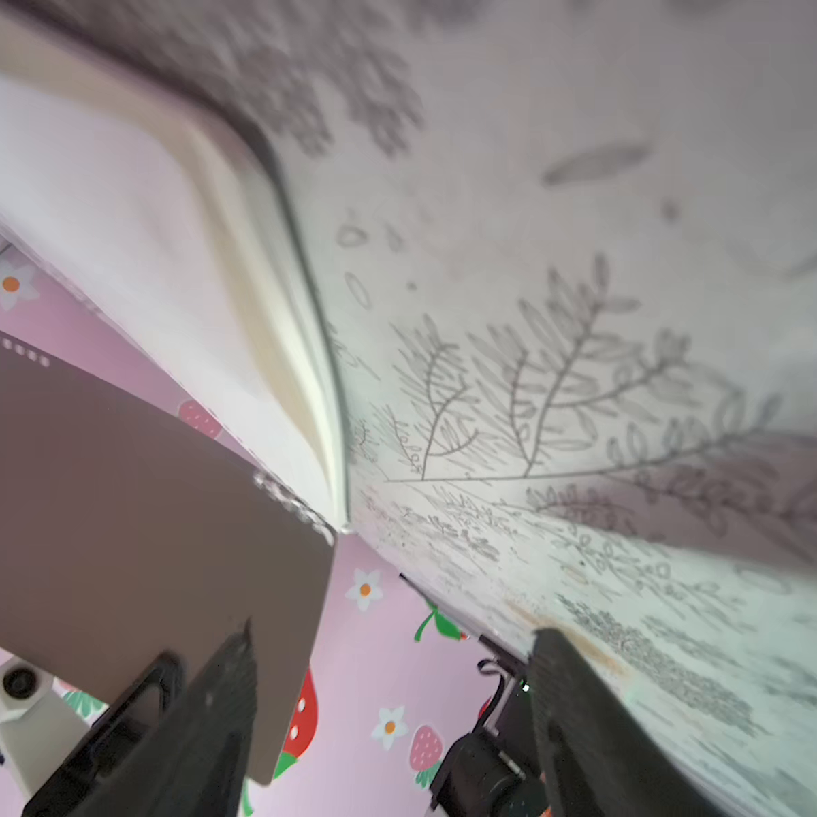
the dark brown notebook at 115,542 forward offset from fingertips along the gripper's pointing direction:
14.1 centimetres
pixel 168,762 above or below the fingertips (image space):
below
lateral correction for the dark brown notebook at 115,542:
left
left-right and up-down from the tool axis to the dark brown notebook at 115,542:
left: 16.2 centimetres, then down: 9.7 centimetres
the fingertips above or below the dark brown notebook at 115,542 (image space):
below
